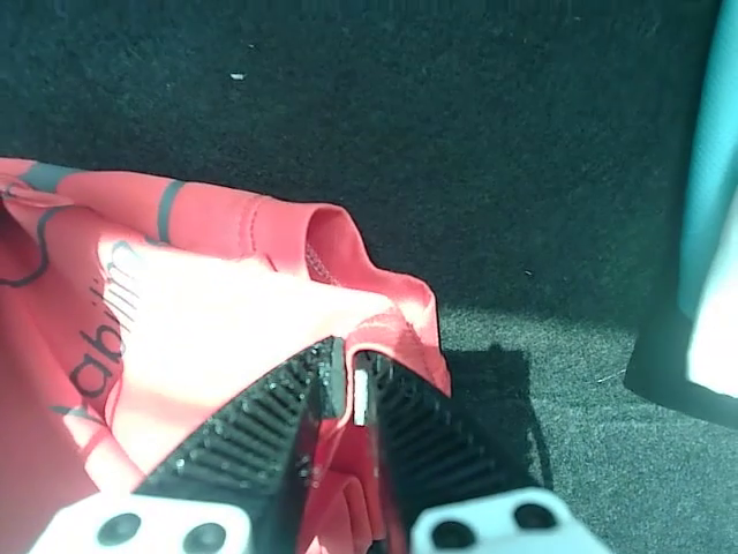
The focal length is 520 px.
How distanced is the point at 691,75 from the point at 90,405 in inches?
8.51

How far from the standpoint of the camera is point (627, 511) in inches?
8.11

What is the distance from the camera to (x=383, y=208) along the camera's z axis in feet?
0.598

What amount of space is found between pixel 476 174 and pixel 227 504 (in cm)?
13.2

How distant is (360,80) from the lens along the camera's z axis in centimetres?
17.2

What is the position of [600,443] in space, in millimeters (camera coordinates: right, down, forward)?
(89, 66, 200)

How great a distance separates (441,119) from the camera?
174 mm

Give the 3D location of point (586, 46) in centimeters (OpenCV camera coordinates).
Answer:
(7.0, -7.0, 16.6)

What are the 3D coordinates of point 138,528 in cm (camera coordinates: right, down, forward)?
(-3.2, 3.7, 7.6)

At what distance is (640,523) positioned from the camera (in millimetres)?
207

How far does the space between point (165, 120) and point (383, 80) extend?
0.075m

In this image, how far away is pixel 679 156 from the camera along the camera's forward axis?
6.78 inches

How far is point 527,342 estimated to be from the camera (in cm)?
19.1

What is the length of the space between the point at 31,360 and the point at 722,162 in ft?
0.720

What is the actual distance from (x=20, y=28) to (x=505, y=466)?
19.9cm

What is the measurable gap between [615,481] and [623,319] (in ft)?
0.218

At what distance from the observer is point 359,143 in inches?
6.99

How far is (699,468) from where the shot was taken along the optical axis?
199 millimetres
